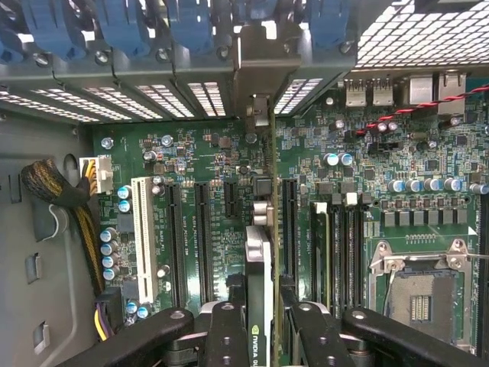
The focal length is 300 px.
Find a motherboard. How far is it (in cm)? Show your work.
Location: (379, 206)
Edges: (99, 205), (479, 224)
Span in pixels = √((479 − 99)² + (224 − 205)²) = 380 px
True span ≈ 27.3 cm
Distance from the camera = focal length × true span / span in pixels = 300 × 27.3 / 380 = 21.6 cm
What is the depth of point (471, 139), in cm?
21.2
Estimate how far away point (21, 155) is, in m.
0.149
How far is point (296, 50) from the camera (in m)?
0.100
